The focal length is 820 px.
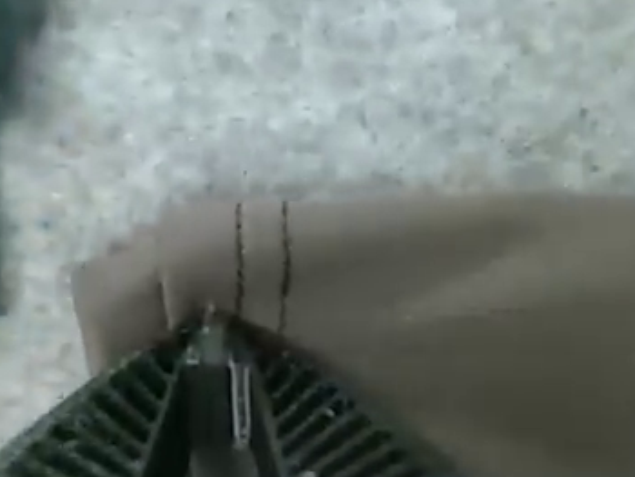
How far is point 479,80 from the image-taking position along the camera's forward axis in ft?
0.380

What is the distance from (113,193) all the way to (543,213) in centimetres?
6.1

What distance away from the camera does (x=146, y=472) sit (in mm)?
97

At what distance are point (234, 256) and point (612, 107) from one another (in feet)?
0.184

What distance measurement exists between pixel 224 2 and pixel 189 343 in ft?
0.158

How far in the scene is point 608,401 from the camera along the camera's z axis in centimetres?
11.9

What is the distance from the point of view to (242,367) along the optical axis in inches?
4.57

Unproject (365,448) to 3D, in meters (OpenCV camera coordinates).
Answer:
(0.006, 0.025, 0.100)

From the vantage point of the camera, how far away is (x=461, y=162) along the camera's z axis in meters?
0.118

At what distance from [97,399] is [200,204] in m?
0.031

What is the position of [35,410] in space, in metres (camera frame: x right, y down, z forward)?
(-0.044, 0.027, 0.126)

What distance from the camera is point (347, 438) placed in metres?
0.102

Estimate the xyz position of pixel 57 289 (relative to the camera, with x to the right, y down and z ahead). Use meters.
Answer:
(-0.039, 0.008, 0.122)

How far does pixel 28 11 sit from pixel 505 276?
7.6 centimetres

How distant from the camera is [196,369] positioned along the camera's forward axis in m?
0.116

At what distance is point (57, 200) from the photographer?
4.70 inches

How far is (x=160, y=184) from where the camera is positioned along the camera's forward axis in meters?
0.119
